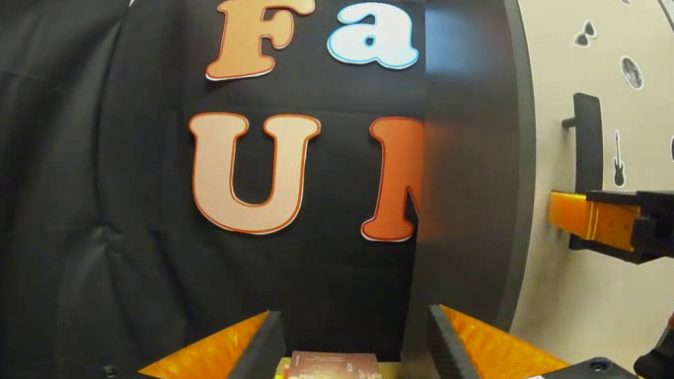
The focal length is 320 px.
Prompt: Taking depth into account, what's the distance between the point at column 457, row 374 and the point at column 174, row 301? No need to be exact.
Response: About 84 centimetres.

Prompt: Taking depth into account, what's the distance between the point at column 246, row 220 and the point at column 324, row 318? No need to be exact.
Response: About 32 centimetres.

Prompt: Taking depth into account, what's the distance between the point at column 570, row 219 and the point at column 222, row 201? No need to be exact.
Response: About 67 centimetres.

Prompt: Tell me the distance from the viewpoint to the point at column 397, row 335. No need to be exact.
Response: About 70 centimetres from the camera.

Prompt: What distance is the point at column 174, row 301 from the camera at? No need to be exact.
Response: It's roughly 72 centimetres from the lens.

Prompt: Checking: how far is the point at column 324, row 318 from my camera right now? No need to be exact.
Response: Close to 70 centimetres.

